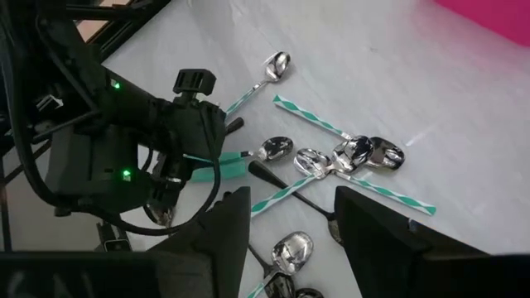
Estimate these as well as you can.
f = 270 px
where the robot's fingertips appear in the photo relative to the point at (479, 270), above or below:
Above.
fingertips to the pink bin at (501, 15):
37.7 cm.
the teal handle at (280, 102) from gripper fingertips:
31.1 cm.
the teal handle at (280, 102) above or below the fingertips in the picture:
Above.
